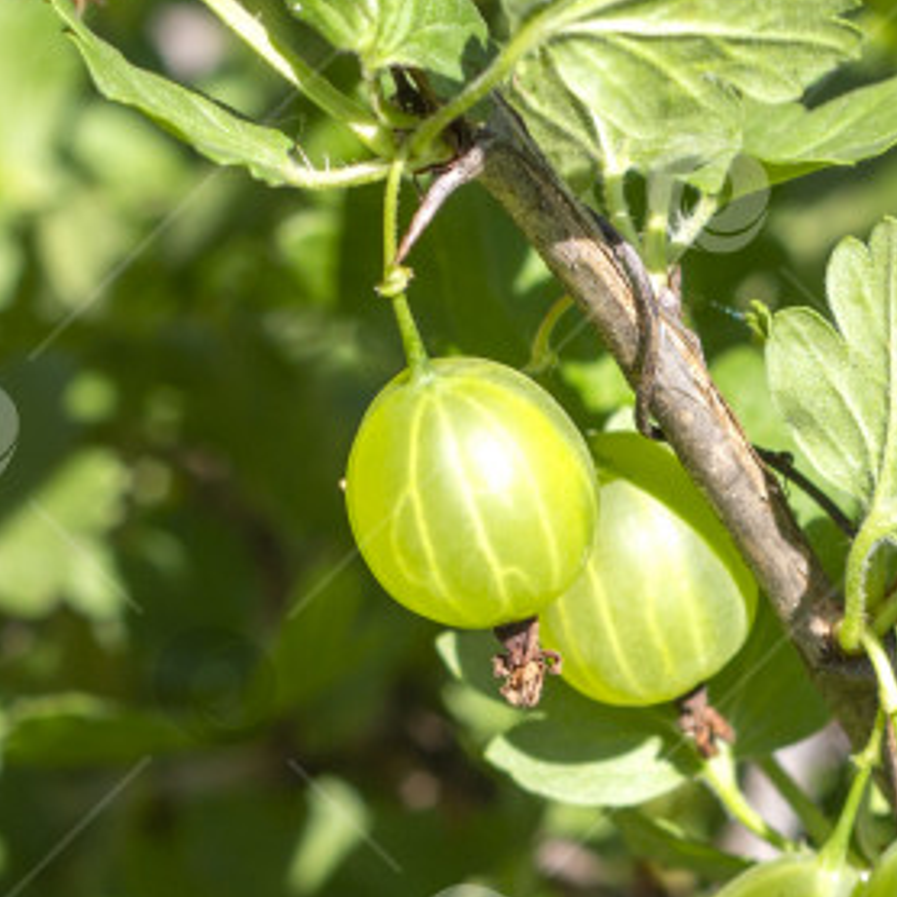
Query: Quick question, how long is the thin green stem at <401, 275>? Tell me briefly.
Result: around 1.2 cm
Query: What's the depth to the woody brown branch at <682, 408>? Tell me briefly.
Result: 18.8 cm, roughly.
